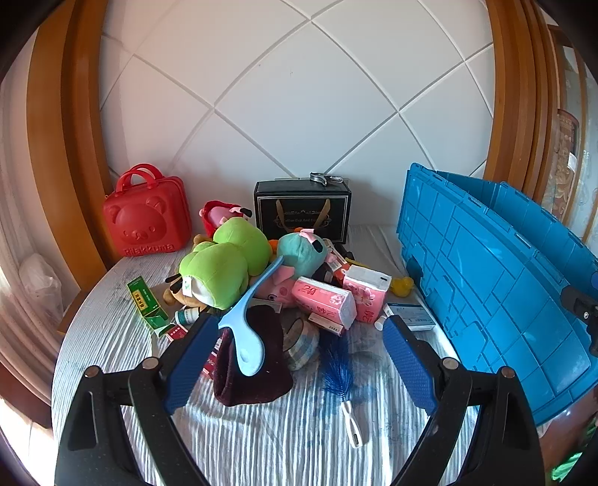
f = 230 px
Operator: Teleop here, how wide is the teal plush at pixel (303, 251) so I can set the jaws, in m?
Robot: It measures about 0.093 metres.
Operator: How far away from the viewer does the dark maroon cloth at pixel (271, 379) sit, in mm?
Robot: About 296 millimetres.
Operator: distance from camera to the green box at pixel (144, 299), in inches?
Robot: It's about 16.5 inches away.
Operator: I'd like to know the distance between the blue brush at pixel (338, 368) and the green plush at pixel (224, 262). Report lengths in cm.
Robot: I get 27.1 centimetres.
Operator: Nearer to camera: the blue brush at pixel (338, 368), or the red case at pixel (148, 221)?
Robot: The blue brush is closer.
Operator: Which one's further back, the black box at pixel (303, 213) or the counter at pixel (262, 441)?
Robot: It's the black box.
